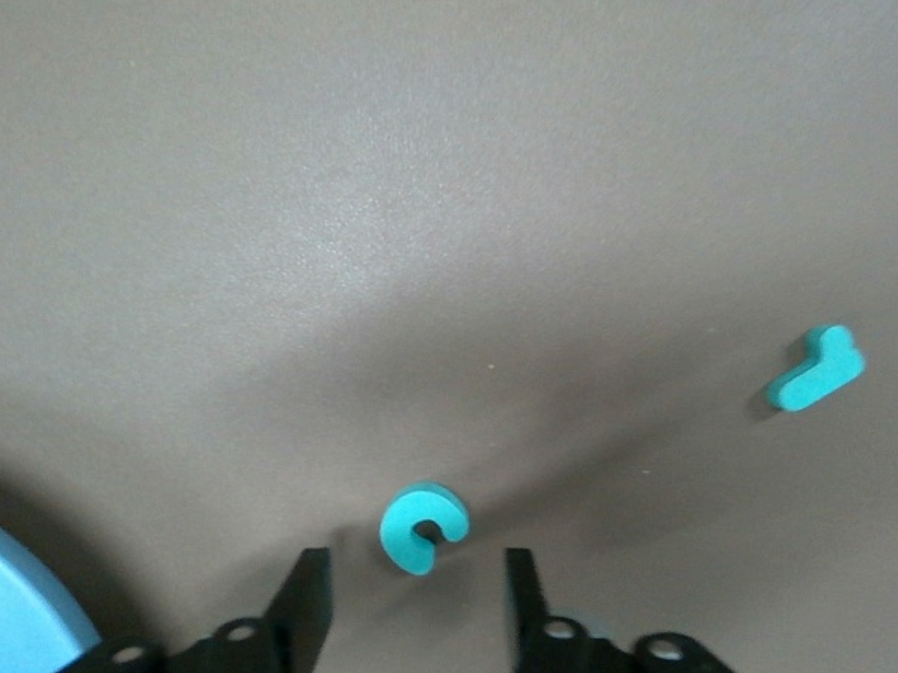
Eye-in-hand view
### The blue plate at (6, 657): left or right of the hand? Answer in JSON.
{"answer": "left"}

